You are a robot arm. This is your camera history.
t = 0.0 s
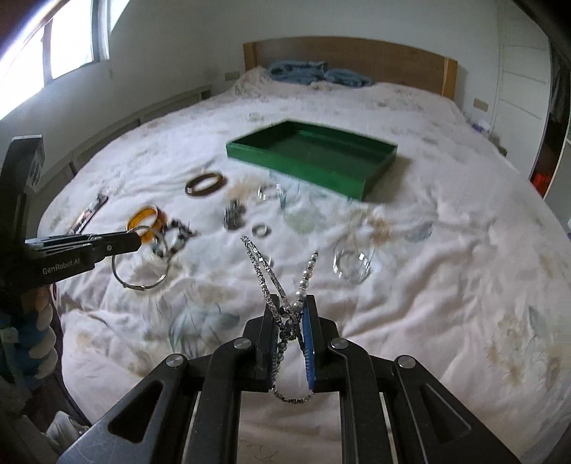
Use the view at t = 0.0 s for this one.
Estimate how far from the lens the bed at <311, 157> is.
42.0 centimetres.
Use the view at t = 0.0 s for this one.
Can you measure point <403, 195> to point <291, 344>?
28.4 centimetres.
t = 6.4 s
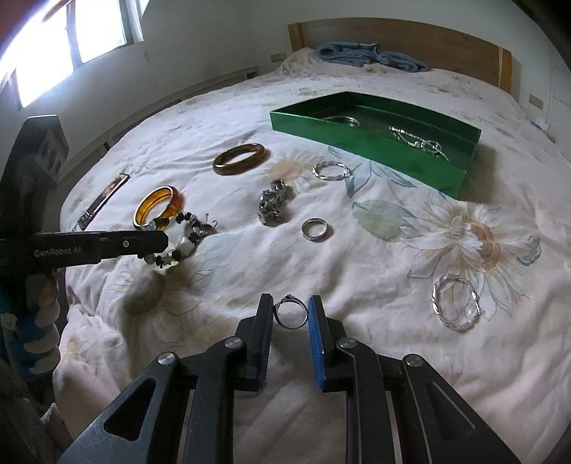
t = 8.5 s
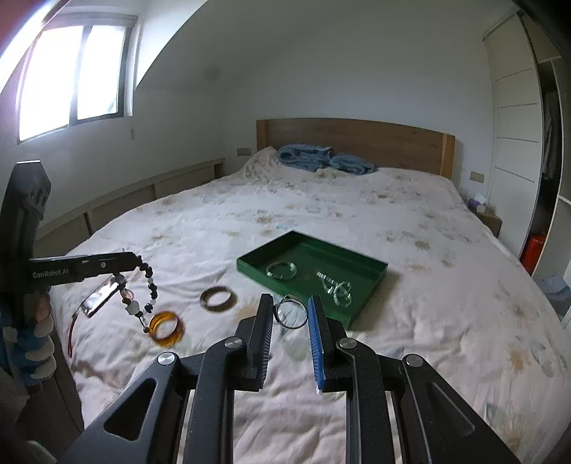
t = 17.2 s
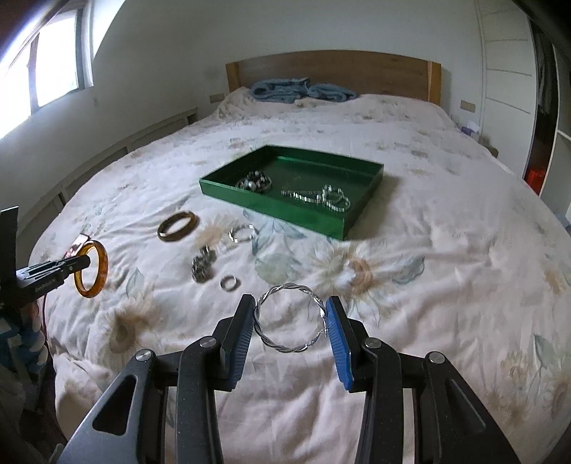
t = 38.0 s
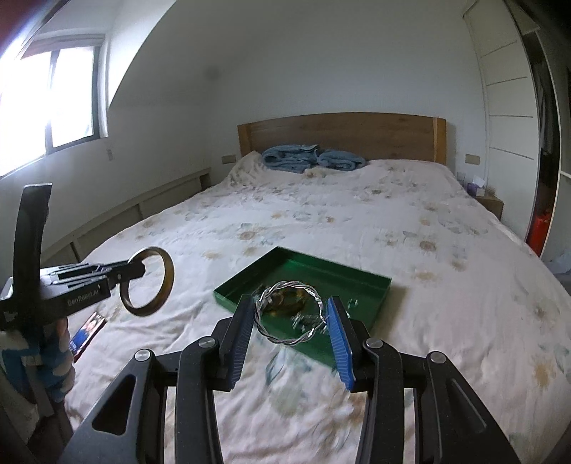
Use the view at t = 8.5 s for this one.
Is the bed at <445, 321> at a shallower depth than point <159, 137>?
Yes.
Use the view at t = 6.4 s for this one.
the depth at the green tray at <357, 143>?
23.3 centimetres.
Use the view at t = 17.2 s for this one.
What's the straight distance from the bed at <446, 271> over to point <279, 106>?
146.3 centimetres.
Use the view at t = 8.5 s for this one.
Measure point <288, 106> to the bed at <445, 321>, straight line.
210.8 centimetres.
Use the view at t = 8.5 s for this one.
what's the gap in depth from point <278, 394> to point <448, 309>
11.7 centimetres.
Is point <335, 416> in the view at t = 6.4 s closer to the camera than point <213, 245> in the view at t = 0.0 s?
Yes.
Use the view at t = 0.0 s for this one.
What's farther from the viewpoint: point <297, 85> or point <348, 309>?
Point <297, 85>.
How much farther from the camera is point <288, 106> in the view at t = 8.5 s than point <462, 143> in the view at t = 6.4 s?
156.5 centimetres.
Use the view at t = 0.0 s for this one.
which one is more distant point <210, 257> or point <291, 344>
Point <210, 257>.
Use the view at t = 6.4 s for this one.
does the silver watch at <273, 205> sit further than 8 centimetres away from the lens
Yes.
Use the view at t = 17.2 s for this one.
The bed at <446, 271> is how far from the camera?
21.5 centimetres.
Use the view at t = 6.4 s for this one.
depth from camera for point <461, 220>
15.1 centimetres.
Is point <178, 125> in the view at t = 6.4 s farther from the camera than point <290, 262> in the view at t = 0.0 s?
Yes.
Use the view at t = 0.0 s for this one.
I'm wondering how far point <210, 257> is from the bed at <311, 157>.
29.0 centimetres.
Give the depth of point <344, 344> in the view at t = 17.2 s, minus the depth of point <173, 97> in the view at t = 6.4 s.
-109.4 centimetres.
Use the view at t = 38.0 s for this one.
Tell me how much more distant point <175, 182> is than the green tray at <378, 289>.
134.0 centimetres.
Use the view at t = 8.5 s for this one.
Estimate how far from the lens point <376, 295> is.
43.9 centimetres.
